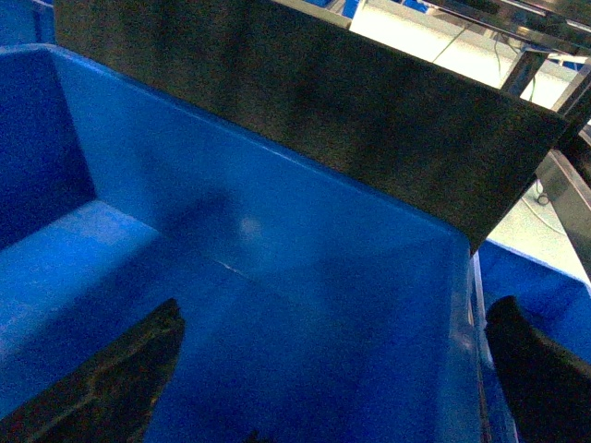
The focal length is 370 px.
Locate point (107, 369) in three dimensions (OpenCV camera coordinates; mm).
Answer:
(-38, 27, 72)

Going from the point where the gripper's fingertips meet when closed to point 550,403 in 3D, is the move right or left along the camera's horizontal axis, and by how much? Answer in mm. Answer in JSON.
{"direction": "right", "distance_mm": 41}

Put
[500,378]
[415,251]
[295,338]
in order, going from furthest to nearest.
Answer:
[295,338] > [415,251] > [500,378]

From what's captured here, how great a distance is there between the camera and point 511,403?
8.7 cm

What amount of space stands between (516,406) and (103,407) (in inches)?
3.43

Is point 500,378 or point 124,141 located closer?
point 500,378

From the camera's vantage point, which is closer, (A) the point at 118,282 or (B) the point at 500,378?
(B) the point at 500,378

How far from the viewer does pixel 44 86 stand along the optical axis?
1.224ft

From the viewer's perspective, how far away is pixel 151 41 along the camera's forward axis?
340 mm

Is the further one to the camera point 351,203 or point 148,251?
point 148,251

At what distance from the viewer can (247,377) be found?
1.117 feet

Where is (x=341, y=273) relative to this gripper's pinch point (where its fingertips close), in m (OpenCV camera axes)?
(0.030, 0.020, 0.260)

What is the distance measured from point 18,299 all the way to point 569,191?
60.1 cm

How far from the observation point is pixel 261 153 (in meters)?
0.331

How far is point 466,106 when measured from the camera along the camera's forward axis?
0.878 feet

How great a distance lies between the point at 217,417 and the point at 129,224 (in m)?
0.247

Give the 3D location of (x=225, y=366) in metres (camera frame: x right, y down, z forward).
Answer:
(-0.070, 0.127, 0.344)

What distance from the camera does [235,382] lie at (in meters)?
0.335

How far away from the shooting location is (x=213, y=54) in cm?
32.2

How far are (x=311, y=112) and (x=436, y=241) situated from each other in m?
0.150

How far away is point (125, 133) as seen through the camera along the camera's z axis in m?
0.382

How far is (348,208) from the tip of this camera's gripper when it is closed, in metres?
0.228

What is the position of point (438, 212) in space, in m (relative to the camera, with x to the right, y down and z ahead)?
(0.116, -0.014, 0.312)

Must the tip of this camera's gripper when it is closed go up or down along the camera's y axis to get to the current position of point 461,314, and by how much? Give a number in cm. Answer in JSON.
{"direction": "down", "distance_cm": 2.9}

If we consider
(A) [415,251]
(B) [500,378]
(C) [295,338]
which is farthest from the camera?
(C) [295,338]

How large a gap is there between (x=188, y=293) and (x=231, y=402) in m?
0.122

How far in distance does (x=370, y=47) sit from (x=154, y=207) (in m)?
0.288
